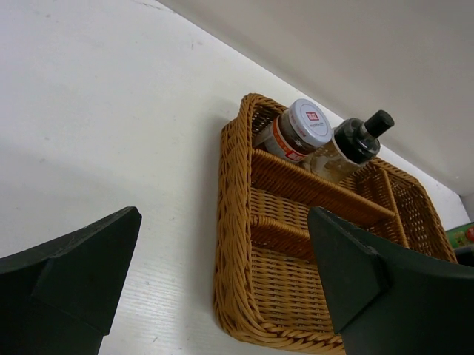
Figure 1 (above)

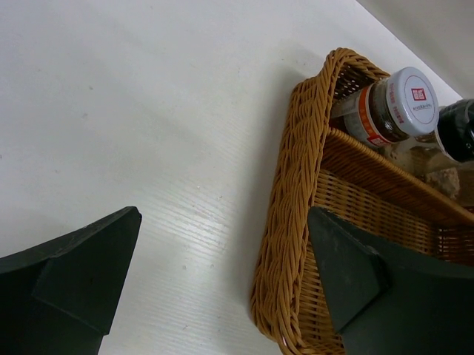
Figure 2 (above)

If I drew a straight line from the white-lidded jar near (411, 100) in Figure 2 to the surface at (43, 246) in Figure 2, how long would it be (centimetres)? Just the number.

27.7

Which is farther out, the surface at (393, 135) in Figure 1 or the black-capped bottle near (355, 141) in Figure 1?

surface at (393, 135) in Figure 1

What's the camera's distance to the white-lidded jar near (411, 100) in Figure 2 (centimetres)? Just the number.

24.4

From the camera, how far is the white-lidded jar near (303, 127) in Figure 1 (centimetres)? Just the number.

31.7

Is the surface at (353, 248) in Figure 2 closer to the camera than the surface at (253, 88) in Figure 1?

yes

